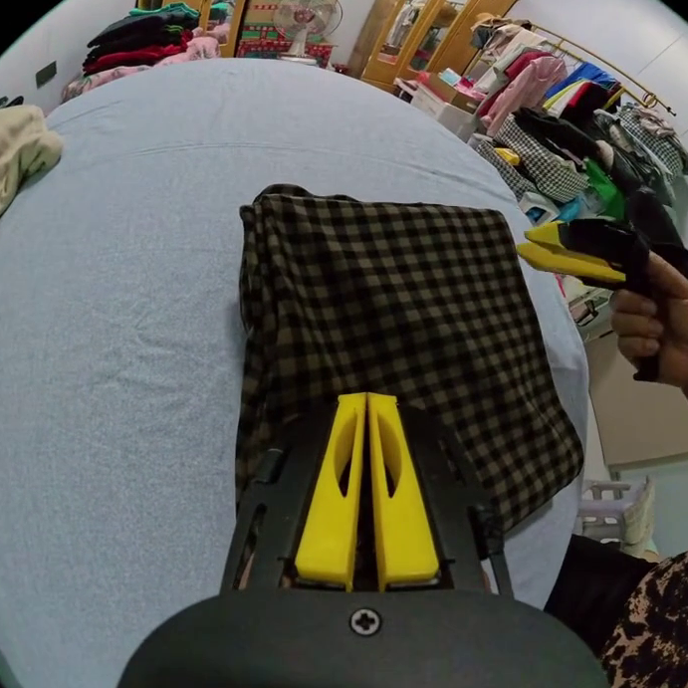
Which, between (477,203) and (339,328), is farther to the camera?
(477,203)

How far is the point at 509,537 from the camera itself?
201 millimetres

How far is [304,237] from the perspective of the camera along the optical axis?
0.24 metres

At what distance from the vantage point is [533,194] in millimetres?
1178

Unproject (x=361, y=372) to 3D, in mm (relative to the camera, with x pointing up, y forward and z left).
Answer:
(-22, 221, -14)

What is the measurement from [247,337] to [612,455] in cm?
269.4

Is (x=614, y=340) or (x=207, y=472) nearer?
(x=207, y=472)

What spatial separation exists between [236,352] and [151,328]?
0.257 feet

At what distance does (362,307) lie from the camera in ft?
0.78

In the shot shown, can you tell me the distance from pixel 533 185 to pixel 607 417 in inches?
71.71

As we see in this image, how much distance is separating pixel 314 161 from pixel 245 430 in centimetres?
35.8

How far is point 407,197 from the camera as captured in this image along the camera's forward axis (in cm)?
37.1

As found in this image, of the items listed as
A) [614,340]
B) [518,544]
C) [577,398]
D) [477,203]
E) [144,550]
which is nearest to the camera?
[144,550]

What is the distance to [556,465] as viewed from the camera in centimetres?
22.2

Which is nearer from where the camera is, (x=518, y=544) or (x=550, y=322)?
(x=518, y=544)

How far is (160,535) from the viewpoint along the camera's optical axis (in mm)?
143

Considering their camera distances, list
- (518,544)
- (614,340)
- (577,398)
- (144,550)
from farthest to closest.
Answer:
(614,340)
(577,398)
(518,544)
(144,550)

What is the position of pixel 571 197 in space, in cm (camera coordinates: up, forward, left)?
(92.3, 120.1, -124.8)

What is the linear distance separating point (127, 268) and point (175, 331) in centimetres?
9.5

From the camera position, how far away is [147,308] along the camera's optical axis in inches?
8.37

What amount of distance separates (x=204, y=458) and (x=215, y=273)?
15.9 centimetres

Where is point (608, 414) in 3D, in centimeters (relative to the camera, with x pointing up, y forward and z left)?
(-44.1, 157.0, -210.4)

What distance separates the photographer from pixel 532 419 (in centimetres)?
23.9
